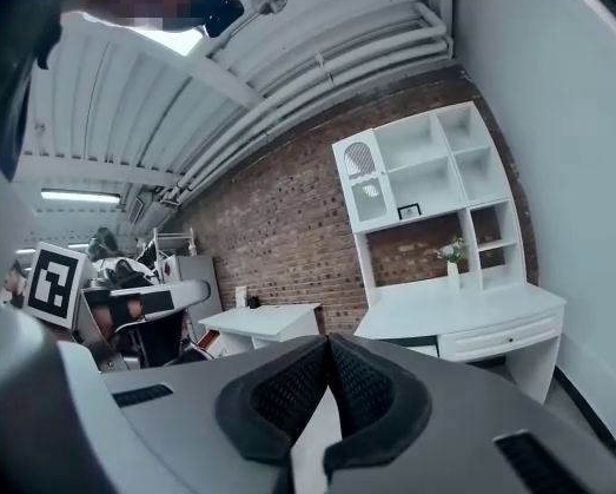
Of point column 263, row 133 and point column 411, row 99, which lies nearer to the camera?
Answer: Point column 411, row 99 is nearer.
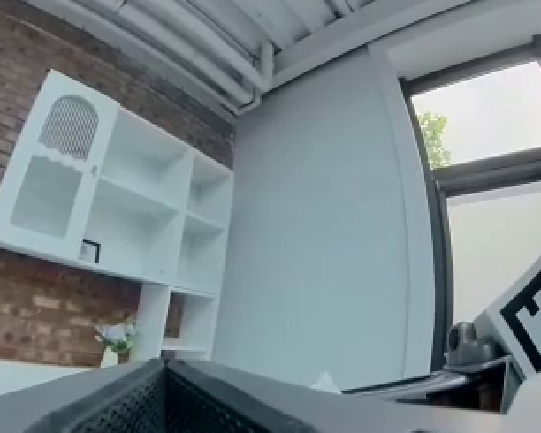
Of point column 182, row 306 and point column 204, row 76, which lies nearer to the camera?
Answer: Point column 182, row 306 is nearer.
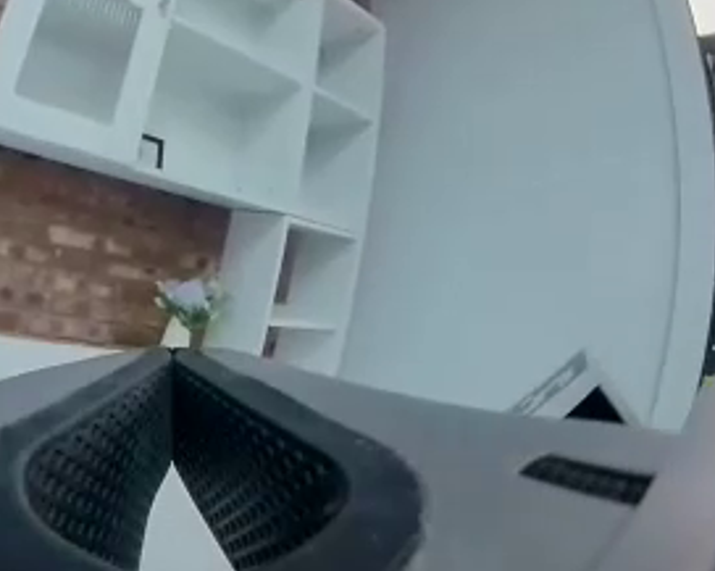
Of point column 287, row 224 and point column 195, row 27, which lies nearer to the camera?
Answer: Point column 195, row 27 is nearer.
